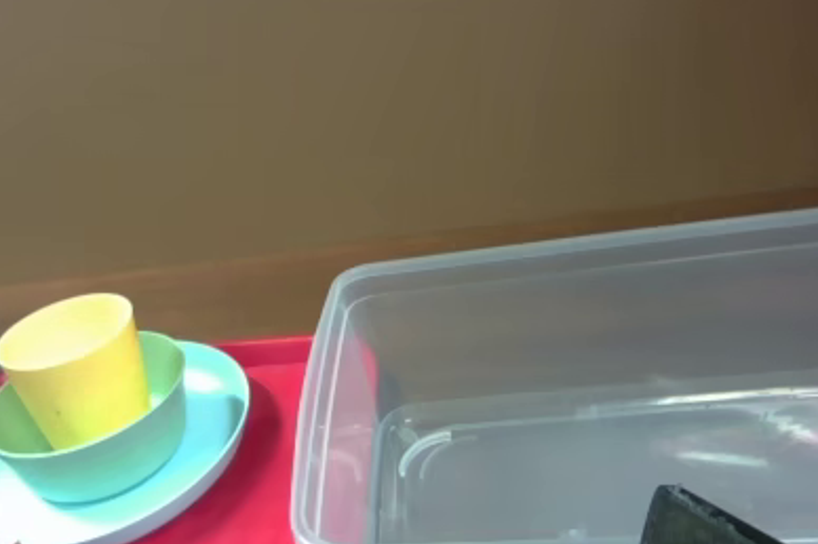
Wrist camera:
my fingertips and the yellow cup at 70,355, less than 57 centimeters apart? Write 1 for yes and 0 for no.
1

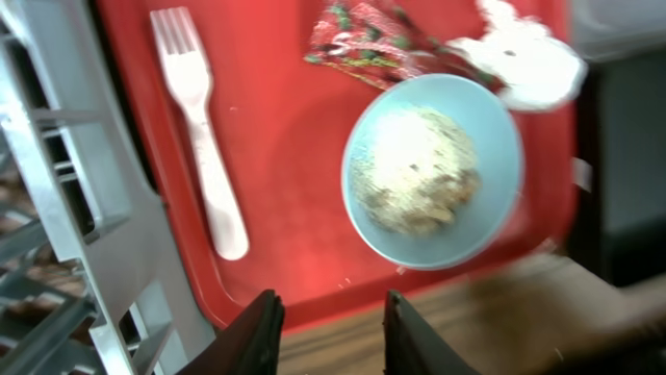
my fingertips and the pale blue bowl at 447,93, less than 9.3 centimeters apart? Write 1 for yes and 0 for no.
0

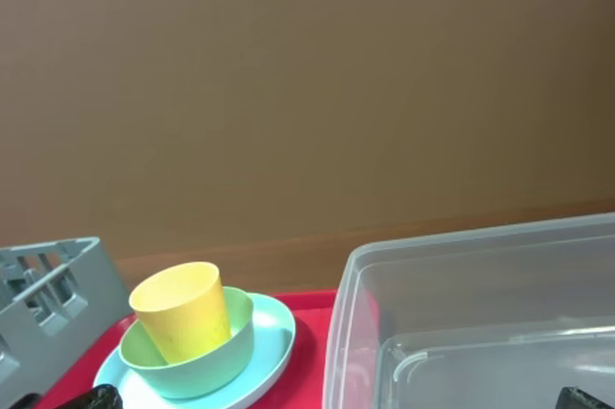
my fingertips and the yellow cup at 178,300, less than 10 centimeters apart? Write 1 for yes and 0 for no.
0

